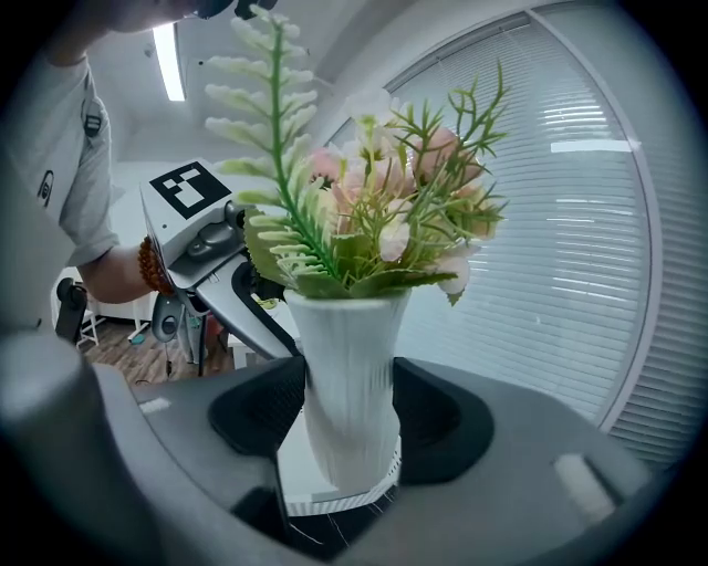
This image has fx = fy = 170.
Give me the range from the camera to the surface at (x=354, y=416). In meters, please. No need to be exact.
about 0.09 meters
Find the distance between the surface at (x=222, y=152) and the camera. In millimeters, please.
about 1856 millimeters
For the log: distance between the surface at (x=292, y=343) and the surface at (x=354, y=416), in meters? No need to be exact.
about 0.07 meters
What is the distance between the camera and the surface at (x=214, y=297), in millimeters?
about 108 millimeters
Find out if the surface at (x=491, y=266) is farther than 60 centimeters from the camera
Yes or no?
no
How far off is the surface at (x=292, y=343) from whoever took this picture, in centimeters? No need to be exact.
about 12 centimeters
